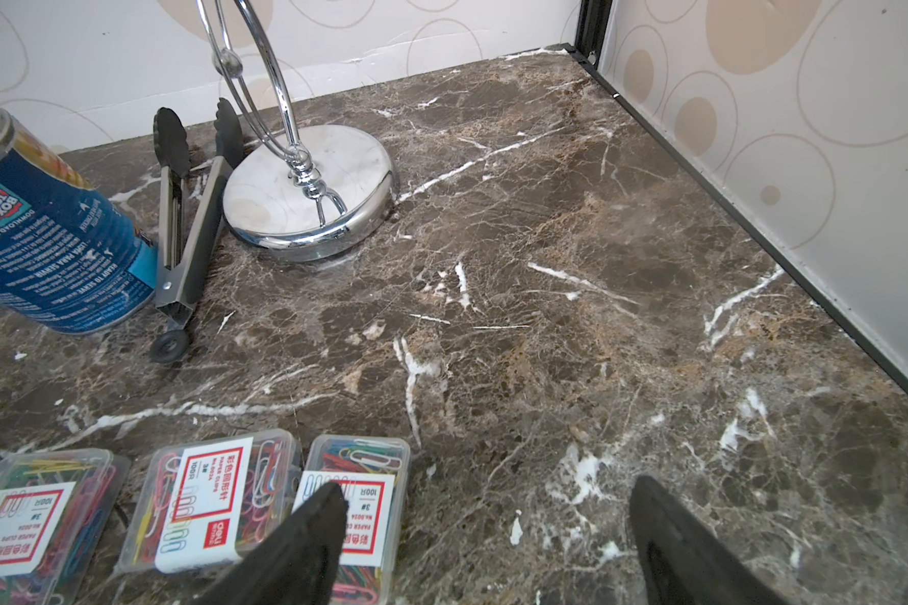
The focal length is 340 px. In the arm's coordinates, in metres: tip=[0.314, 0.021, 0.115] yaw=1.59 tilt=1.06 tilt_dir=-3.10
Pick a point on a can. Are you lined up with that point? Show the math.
Can: at (100, 277)
Spot straight below the gripper: (498, 525)
Error right in the image: about -0.263 m
Error up in the image: about 0.129 m
Image right, in the arm's axes = (cos(yaw), sin(yaw)) = (cos(1.59), sin(1.59)) = (-0.019, 1.000)
Image up, in the arm's axes = (-sin(yaw), cos(yaw)) = (-1.000, -0.019)
Move = error right * image right + error up * image up = -0.263 * (-0.019, 1.000) + 0.129 * (-1.000, -0.019) = (-0.124, -0.265) m
Goal = tip + move = (0.314, 0.021) + (-0.124, -0.265) = (0.190, -0.244) m
Distance to move = sqrt((-0.124)^2 + (-0.265)^2) = 0.293 m
Lined up (within 0.02 m)? 0.293 >= 0.02, so no
